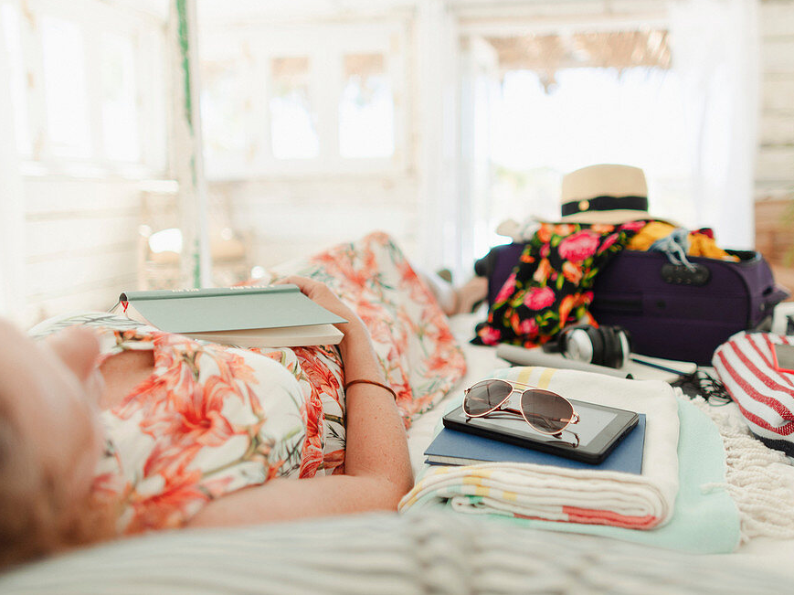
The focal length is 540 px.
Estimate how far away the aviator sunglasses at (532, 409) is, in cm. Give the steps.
Opposite edges: (465, 394), (578, 418)
Real size ≈ 17.3 cm
Apparent size = sqrt((578 - 465)^2 + (418 - 394)^2) = 116 px
Depth = focal length * real size / apparent size = 540 * 17.3 / 116 = 80.5 cm
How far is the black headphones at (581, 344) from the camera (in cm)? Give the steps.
Opposite edges: (545, 344), (626, 360)
Real size ≈ 19.3 cm
Apparent size = sqrt((626 - 545)^2 + (360 - 344)^2) = 83 px
Depth = focal length * real size / apparent size = 540 * 19.3 / 83 = 125.6 cm
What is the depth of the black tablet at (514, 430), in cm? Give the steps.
Opposite edges: (455, 407), (622, 440)
Real size ≈ 23.9 cm
Apparent size = sqrt((622 - 455)^2 + (440 - 407)^2) = 170 px
Depth = focal length * real size / apparent size = 540 * 23.9 / 170 = 75.9 cm
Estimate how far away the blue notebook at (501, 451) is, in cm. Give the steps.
Opposite edges: (427, 447), (643, 447)
Real size ≈ 29.2 cm
Apparent size = 643 - 427 = 216 px
Depth = focal length * real size / apparent size = 540 * 29.2 / 216 = 73.0 cm
